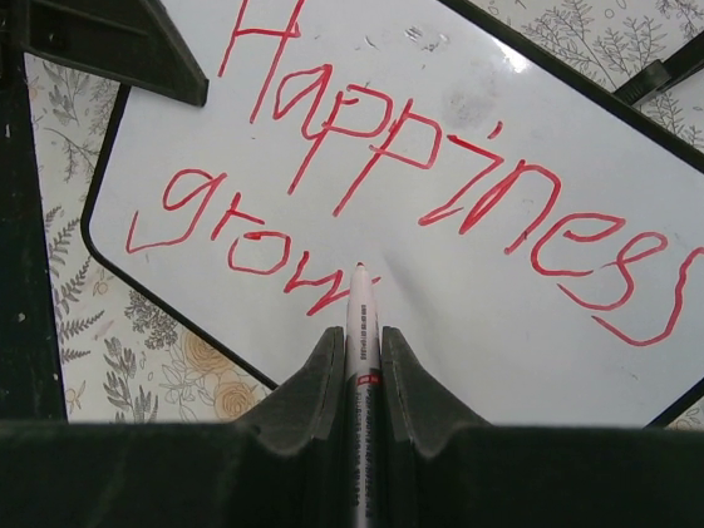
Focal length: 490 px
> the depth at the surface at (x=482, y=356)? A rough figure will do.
Roughly 22 centimetres
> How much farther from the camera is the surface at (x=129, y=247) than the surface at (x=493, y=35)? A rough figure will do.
Roughly 9 centimetres
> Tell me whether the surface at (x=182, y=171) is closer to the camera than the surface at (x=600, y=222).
No
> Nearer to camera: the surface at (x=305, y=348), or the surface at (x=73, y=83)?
The surface at (x=305, y=348)
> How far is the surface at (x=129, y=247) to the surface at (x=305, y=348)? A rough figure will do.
Roughly 11 centimetres
